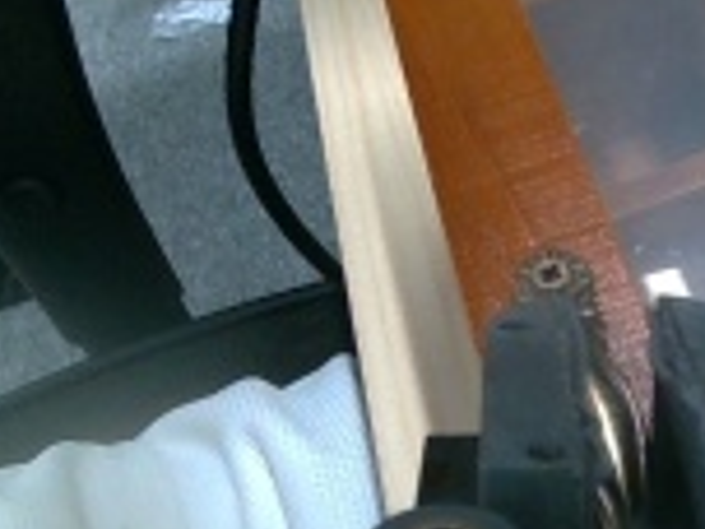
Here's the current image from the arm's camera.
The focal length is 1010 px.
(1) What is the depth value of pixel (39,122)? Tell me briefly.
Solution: Measured from the camera, pixel (39,122) is 0.439 m away.
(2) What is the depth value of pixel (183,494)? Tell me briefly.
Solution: Measured from the camera, pixel (183,494) is 0.328 m away.
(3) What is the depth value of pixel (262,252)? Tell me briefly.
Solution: Measured from the camera, pixel (262,252) is 1.360 m away.
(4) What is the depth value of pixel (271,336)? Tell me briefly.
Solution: Measured from the camera, pixel (271,336) is 0.468 m away.
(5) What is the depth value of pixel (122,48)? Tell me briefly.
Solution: Measured from the camera, pixel (122,48) is 1.769 m away.
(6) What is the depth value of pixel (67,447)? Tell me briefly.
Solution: Measured from the camera, pixel (67,447) is 0.354 m away.
